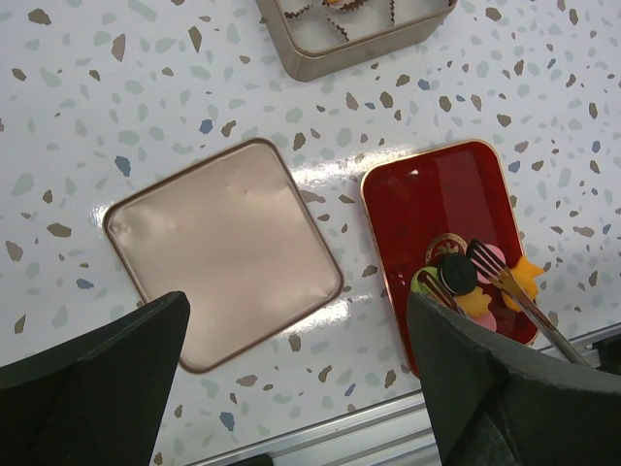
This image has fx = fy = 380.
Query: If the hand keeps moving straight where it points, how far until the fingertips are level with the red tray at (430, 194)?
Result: 235 mm.
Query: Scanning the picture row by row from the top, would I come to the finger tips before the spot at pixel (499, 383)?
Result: Yes.
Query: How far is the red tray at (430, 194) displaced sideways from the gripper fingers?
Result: 137 mm to the right.
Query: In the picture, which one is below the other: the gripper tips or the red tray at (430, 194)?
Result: The gripper tips.
